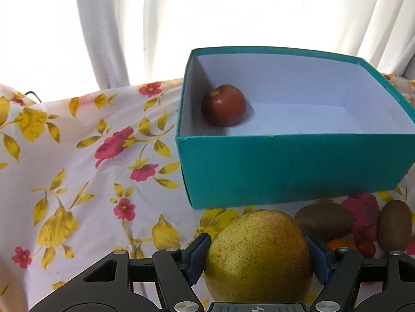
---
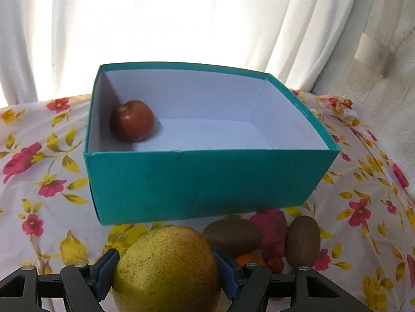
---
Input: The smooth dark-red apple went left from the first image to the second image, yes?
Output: yes
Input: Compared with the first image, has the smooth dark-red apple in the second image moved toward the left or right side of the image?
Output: left
